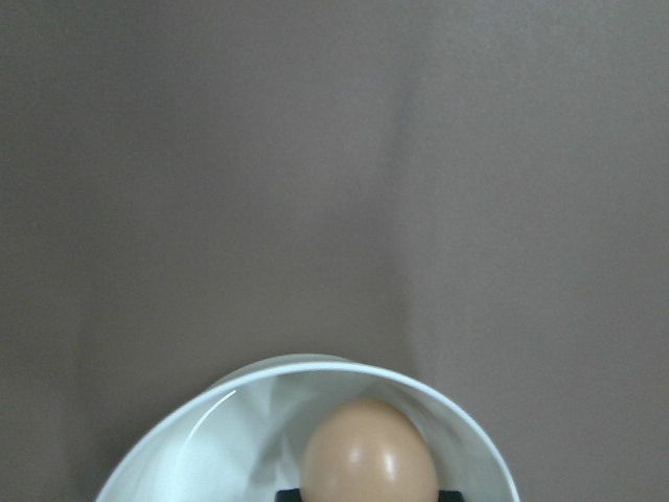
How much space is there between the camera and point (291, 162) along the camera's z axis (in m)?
0.161

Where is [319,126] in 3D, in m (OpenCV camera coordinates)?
(-0.005, -0.042, 0.161)

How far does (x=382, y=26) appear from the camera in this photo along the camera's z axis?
16.1 cm

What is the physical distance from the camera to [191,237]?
0.519ft

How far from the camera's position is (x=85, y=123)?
14.9 centimetres

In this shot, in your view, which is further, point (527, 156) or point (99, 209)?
point (527, 156)

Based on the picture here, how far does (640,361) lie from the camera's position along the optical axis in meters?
0.191

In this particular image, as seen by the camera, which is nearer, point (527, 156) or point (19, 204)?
point (19, 204)

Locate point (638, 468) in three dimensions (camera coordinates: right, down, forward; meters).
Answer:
(0.123, 0.087, 0.197)

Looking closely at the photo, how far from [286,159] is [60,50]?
75mm

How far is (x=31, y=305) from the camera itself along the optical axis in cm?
15.2

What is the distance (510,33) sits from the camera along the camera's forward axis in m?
0.169

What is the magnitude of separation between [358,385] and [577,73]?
0.136 meters

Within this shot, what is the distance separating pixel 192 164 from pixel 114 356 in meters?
0.067

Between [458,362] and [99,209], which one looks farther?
[458,362]

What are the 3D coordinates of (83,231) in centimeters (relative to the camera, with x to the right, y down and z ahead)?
(-7.9, -0.7, 15.3)

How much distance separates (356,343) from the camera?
0.562 ft

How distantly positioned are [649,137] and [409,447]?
0.144 m

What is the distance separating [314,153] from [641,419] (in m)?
0.167

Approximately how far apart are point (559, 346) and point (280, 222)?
0.116 m

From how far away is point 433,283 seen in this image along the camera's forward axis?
6.84 inches
